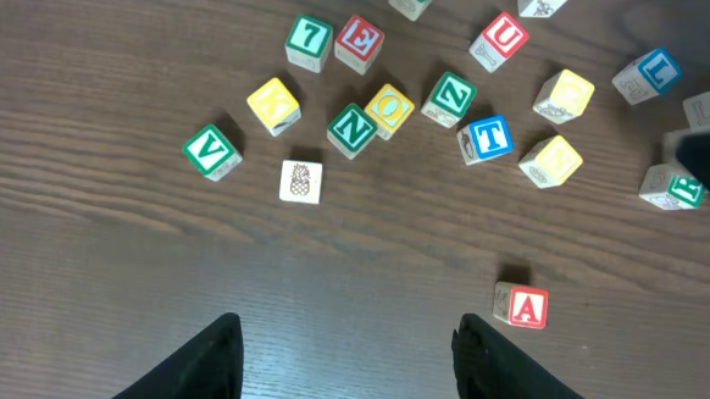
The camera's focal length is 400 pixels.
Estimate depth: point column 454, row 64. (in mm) Approx. 350 mm
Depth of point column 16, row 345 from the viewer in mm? Approx. 305 mm
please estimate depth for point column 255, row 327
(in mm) Approx. 321 mm
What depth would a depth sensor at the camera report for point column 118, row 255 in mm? Approx. 316 mm
